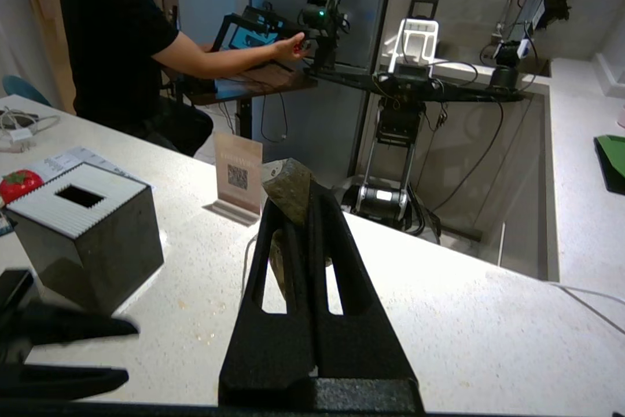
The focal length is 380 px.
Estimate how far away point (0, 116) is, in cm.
104.2
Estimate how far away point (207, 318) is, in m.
0.53
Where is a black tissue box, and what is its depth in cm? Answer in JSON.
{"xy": [83, 238], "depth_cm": 44.0}
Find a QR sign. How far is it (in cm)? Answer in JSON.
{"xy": [239, 173], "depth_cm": 66.9}
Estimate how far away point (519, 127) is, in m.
1.52
